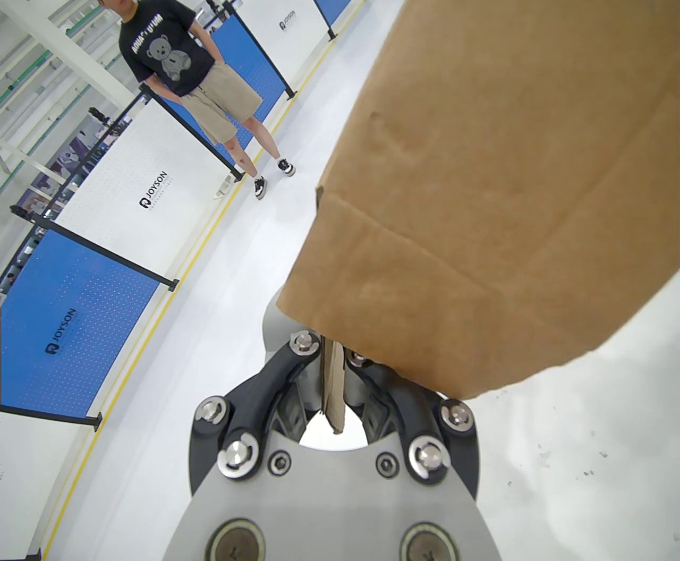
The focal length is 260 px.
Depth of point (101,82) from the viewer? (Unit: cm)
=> 198.2 centimeters.
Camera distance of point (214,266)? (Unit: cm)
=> 222.8 centimeters.
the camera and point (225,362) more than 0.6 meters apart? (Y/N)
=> Y.
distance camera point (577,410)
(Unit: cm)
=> 22.0 centimeters.
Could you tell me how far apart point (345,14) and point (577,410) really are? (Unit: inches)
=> 213.4 inches.
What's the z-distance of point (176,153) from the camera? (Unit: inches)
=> 92.2 inches.
